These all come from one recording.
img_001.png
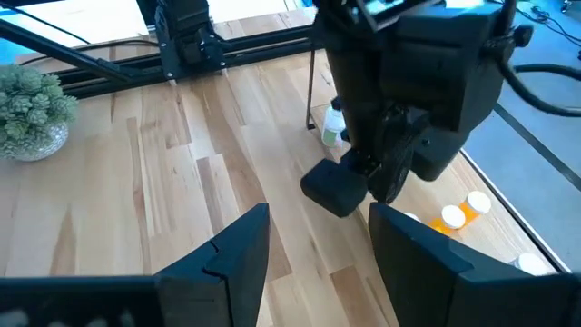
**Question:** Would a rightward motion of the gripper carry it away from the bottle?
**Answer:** No.

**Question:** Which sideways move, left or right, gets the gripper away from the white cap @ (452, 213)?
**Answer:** left

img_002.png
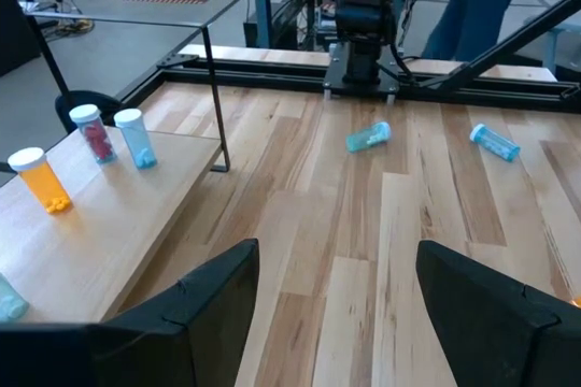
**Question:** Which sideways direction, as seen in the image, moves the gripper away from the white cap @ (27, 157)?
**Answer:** right

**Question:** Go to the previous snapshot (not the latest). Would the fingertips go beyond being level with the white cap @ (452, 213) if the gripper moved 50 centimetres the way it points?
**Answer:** Yes.

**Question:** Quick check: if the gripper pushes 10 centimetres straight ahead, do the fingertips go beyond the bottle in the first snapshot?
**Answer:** No.

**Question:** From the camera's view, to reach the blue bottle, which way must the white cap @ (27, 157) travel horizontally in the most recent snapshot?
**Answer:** right

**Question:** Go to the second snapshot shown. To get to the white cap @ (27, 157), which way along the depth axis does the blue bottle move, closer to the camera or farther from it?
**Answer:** closer

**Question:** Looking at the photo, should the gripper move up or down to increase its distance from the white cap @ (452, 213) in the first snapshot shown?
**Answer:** up

